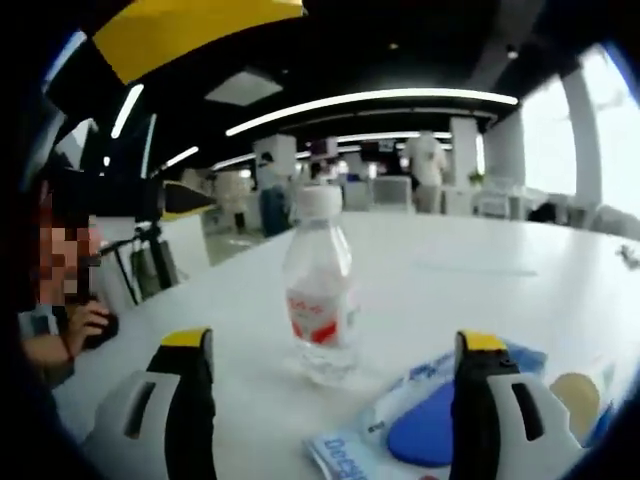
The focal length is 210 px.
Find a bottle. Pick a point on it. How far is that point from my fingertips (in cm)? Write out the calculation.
Where the fingertips would meet: pixel (348, 326), depth: about 12.8 cm
Bottle: pixel (321, 307), depth: about 13.5 cm
Forward = object depth - fingertip depth = 13.5 - 12.8 = 0.7 cm
Right of the fingertips: about -1.7 cm
Down from the fingertips: about -1.1 cm
Distance = sqrt(forward^2 + right^2 + down^2) = sqrt(0.7^2 + (-1.7)^2 + (-1.1)^2) = 2.1 cm
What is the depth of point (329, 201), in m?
0.13
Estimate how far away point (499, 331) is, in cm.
19.1
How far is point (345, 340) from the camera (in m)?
0.15
